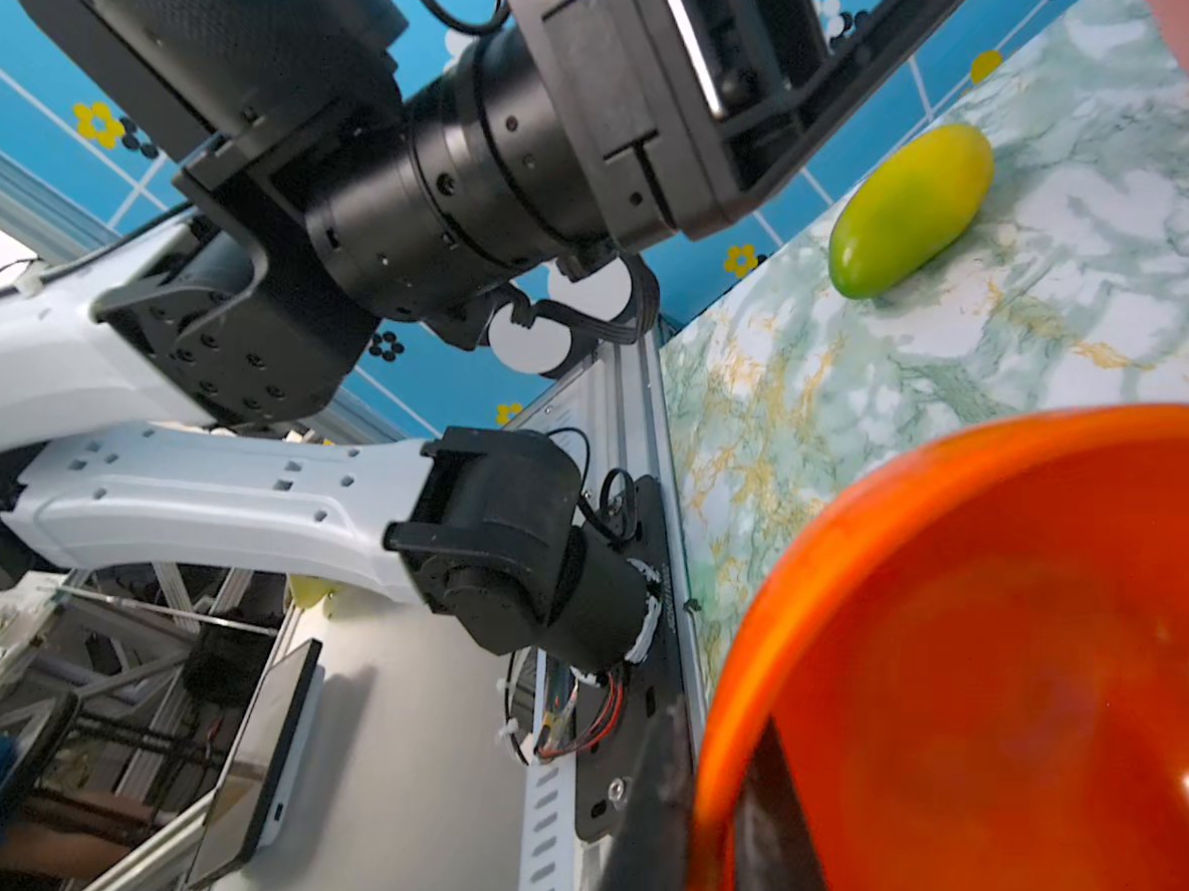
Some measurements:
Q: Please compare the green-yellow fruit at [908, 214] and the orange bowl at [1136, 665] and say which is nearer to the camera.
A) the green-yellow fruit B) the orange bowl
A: B
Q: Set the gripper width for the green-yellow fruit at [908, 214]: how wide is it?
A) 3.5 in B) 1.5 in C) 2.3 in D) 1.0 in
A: C
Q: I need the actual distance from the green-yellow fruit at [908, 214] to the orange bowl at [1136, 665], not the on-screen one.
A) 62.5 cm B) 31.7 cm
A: B
